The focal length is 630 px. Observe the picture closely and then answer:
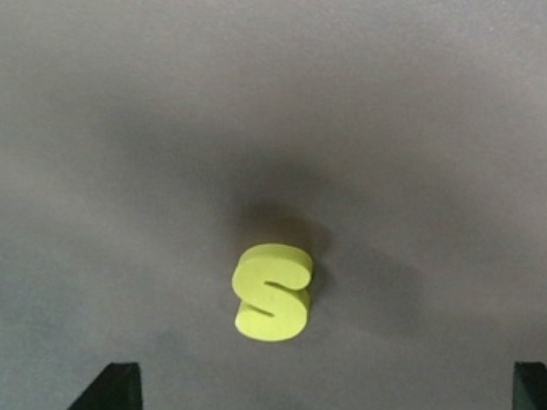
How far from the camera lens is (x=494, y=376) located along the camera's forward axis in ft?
0.57

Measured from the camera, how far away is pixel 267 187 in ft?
0.53

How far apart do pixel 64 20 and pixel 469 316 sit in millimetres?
127

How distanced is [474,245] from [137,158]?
89 mm

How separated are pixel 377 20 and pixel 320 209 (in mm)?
50

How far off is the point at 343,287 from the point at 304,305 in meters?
0.01

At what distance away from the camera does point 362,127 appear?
0.502ft

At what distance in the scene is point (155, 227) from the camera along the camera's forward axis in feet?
0.56

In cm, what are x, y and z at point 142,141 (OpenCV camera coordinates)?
(-3.2, -1.6, 16.2)

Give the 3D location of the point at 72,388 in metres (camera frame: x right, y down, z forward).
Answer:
(-0.056, 0.051, 0.193)

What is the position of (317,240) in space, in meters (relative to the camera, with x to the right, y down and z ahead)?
(0.012, 0.009, 0.166)

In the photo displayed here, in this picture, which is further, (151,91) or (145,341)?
(145,341)

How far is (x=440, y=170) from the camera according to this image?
6.08 inches

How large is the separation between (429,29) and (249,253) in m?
0.07

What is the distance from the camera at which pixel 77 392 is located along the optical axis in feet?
0.64

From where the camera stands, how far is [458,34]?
0.14 meters

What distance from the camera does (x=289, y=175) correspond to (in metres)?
0.16

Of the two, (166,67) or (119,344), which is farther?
(119,344)

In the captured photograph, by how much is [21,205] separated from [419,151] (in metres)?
0.10

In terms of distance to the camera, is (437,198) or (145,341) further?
(145,341)

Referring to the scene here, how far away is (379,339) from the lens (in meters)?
0.17
